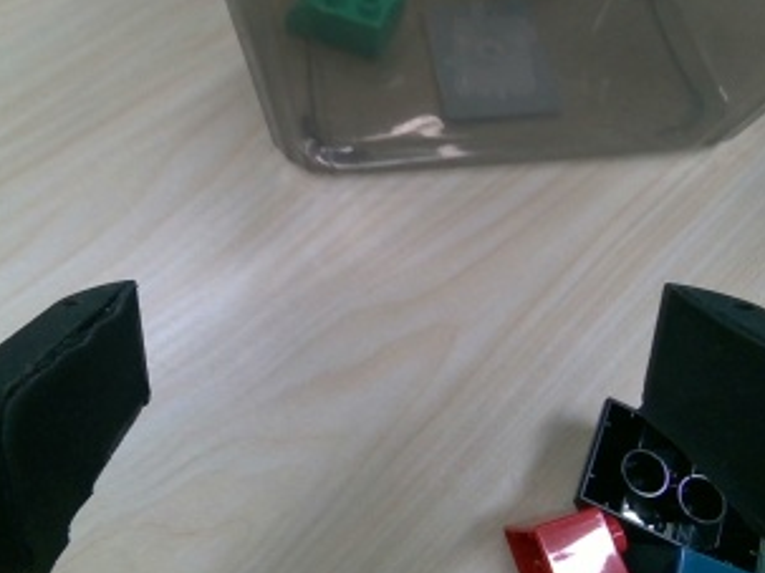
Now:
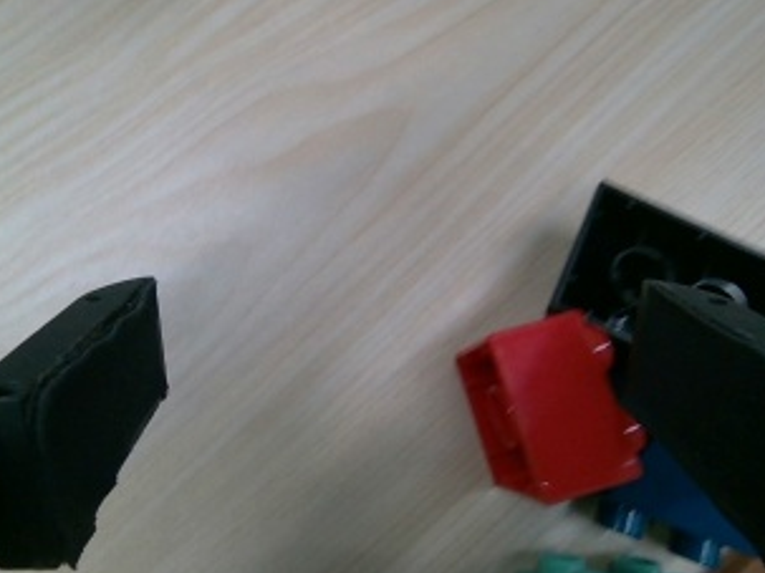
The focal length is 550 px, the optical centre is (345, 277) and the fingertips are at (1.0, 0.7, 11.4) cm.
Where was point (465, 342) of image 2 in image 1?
[512, 516]
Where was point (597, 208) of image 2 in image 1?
[606, 419]
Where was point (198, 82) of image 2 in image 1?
[294, 303]
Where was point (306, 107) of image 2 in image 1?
[379, 322]
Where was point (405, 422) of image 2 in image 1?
out of view
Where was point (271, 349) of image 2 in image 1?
[360, 522]
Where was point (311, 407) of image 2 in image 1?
[395, 571]
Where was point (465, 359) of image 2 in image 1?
[514, 535]
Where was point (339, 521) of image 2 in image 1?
out of view
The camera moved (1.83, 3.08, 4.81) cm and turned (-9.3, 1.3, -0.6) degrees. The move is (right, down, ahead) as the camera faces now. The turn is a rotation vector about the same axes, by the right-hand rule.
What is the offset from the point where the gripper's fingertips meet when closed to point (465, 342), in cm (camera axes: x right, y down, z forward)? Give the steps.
Same point in image 1: (512, 516)
Lens distortion: small
With the camera's turn undone = (512, 516) rotated by (9.3, -1.3, 0.6) degrees = (488, 416)
Shift in y = 416 - 342 = 74 px
Pixels from centre = 416 - 277 = 139 px
Depth = (focal length * move down - pixels from centre * move ahead) / shift = (550 * 3.08 - 139 * 4.81) / 74 = (1694 - 668.59) / 74 = 1025.41 / 74 = 13.9 cm
Right of the camera = (x - centre x) * depth / focal length = (465 - 345) * 13.9 / 550 = 3.0 cm
Down from the camera = (y - centre y) * depth / focal length = (342 - 277) * 13.9 / 550 = 1.6 cm
Offset = (right, down, depth) - fingertips = (3.0, 1.6, 13.9) - (1.0, 0.7, 11.4) = (2.0, 0.9, 2.5) cm
Between the fingers? no
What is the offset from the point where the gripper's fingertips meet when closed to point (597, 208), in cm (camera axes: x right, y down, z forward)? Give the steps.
Same point in image 1: (606, 419)
Lens distortion: small
With the camera's turn undone = (606, 419) rotated by (9.3, -1.3, 0.6) degrees = (583, 328)
Shift in y = 328 - 208 = 120 px
Pixels from centre = 328 - 277 = 51 px
Depth = (focal length * move down - pixels from centre * move ahead) / shift = (550 * 3.08 - 51 * 4.81) / 120 = (1694 - 245.31) / 120 = 1448.69 / 120 = 12.1 cm
Right of the camera = (x - centre x) * depth / focal length = (597 - 345) * 12.1 / 550 = 5.5 cm
Down from the camera = (y - centre y) * depth / focal length = (208 - 277) * 12.1 / 550 = -1.5 cm
Offset = (right, down, depth) - fingertips = (5.5, -1.5, 12.1) - (1.0, 0.7, 11.4) = (4.5, -2.2, 0.7) cm
Between the fingers? no
